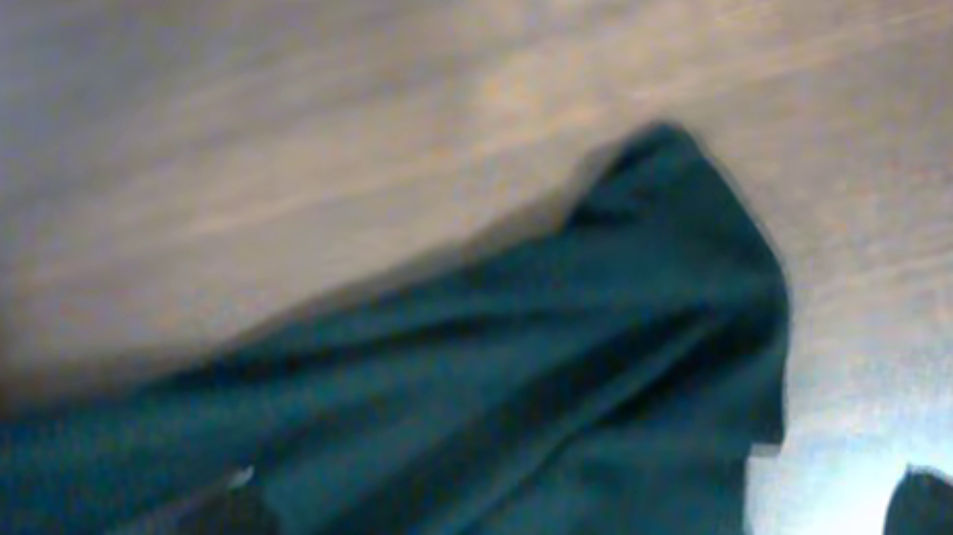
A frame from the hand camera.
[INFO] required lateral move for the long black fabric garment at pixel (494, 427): left
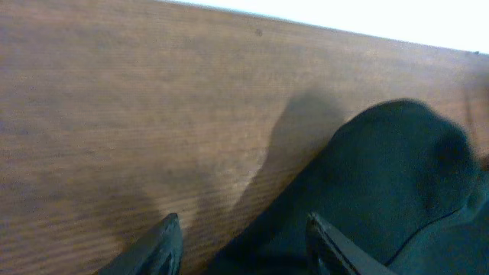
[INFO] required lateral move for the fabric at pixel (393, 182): right
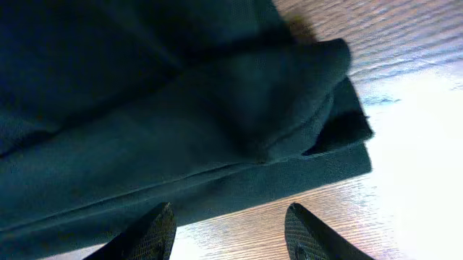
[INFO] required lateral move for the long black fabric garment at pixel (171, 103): left
